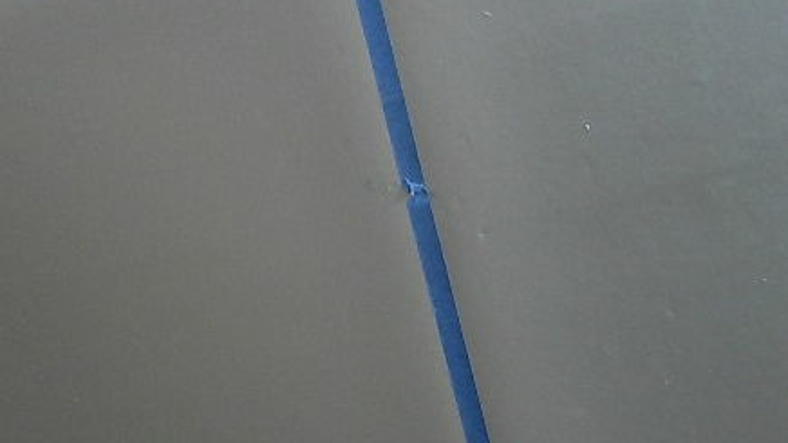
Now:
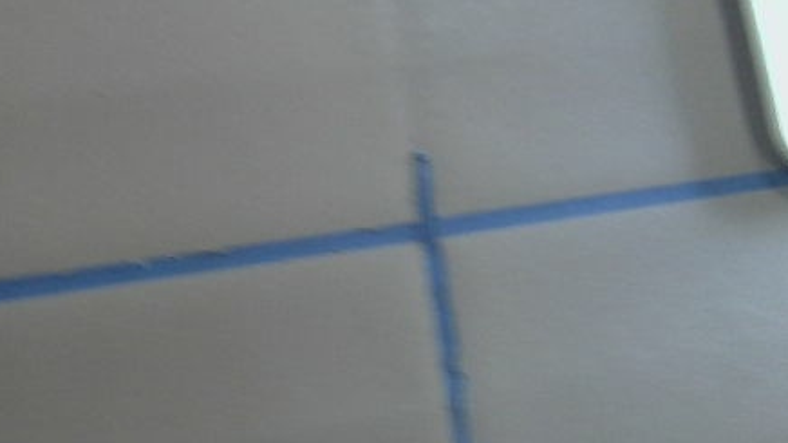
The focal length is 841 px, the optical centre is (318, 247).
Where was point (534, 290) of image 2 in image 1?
out of view
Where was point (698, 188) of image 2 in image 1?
out of view
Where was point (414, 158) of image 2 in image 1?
out of view
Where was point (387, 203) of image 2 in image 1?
out of view
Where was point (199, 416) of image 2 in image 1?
out of view
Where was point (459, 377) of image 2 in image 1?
out of view
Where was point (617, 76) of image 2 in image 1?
out of view
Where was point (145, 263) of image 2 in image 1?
out of view
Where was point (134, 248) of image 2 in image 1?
out of view
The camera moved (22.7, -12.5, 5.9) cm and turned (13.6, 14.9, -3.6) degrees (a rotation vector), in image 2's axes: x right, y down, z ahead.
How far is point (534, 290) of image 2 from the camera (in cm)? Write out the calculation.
In image 1: out of view, so can't triangulate
Estimated depth ≈ 40.9 cm
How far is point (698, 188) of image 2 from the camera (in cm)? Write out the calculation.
In image 1: out of view, so can't triangulate
Estimated depth ≈ 43.7 cm
